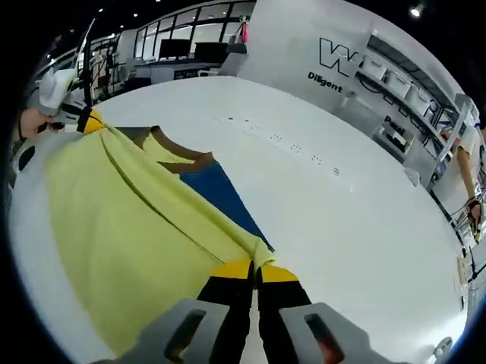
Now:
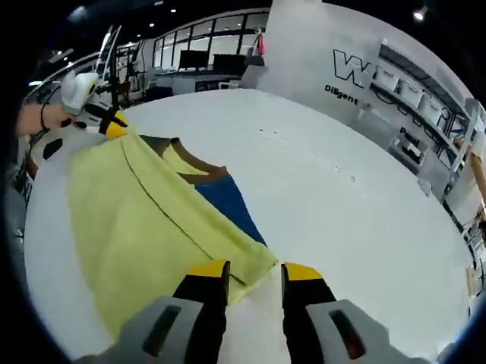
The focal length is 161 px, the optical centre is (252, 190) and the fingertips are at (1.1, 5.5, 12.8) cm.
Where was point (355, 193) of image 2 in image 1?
[339, 186]
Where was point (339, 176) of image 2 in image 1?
[321, 168]
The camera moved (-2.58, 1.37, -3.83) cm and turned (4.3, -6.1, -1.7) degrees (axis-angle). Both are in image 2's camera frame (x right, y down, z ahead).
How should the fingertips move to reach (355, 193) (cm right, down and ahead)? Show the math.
Same point in image 1: (339, 186)
Lens distortion: too large to triangulate
Depth: about 24.6 cm
Right of the camera: about 18.6 cm
Down from the camera: about 0.7 cm
Offset = (right, down, depth) - fingertips = (18.6, 0.7, 24.6) - (1.1, 5.5, 12.8) = (17.5, -4.8, 11.8) cm
Would closing now pinch that exact spot? no
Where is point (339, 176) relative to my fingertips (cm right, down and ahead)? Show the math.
Same point in image 1: (321, 168)
Lens distortion: too large to triangulate
Depth: about 27.6 cm
Right of the camera: about 16.6 cm
Down from the camera: about -2.7 cm
Offset = (right, down, depth) - fingertips = (16.6, -2.7, 27.6) - (1.1, 5.5, 12.8) = (15.5, -8.2, 14.8) cm
Would closing now pinch that exact spot? no
